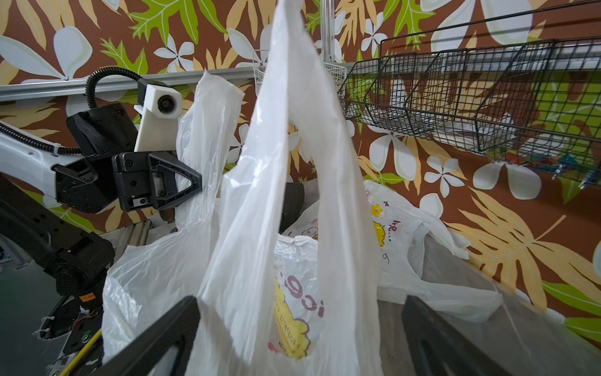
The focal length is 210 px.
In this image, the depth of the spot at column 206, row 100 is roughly 21.2 centimetres.
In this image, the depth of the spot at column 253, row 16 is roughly 64.3 centimetres.
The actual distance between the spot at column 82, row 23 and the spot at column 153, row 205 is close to 56.2 centimetres.
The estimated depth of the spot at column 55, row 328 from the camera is 41.5 centimetres.
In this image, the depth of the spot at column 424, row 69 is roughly 45.8 centimetres.
